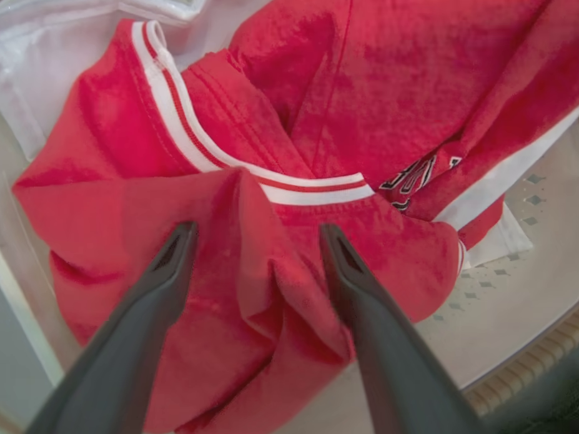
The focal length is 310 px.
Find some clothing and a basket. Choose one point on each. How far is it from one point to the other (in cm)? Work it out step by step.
Clothing: at (240, 145), depth ≈ 14.4 cm
Basket: at (531, 300), depth ≈ 15.6 cm
Offset in the image plane ≈ 17.2 cm
Depth offset = 15.6 - 14.4 = 1.2 cm
Total distance = √(offset in the image plane² + depth offset²) = √(17.2² + 1.2²) = 17.2 cm
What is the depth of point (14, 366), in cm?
10.5
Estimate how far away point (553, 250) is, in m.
0.168
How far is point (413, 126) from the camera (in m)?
0.150
